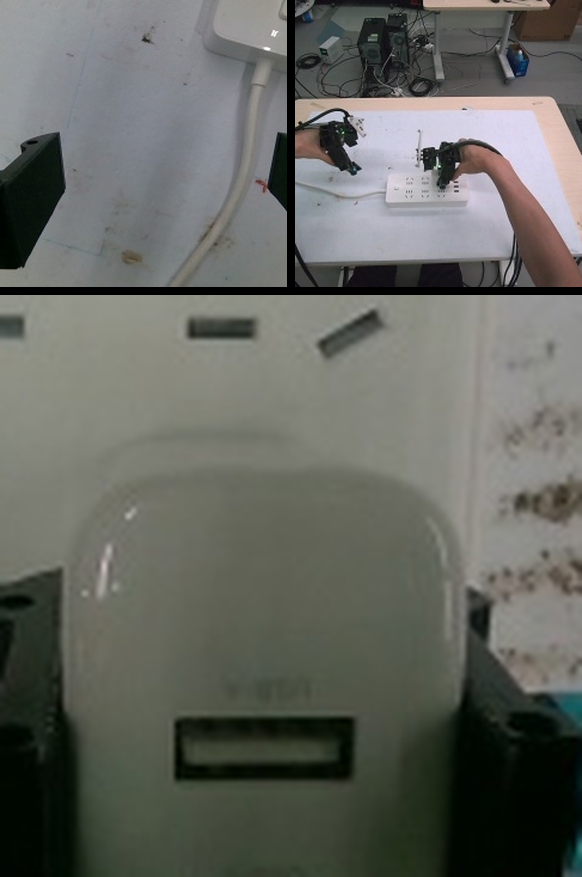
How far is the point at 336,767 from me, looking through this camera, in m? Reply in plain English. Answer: Its depth is about 0.084 metres.
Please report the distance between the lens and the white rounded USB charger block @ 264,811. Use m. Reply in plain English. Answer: About 0.084 metres from the camera.
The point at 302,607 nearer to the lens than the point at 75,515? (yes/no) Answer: yes
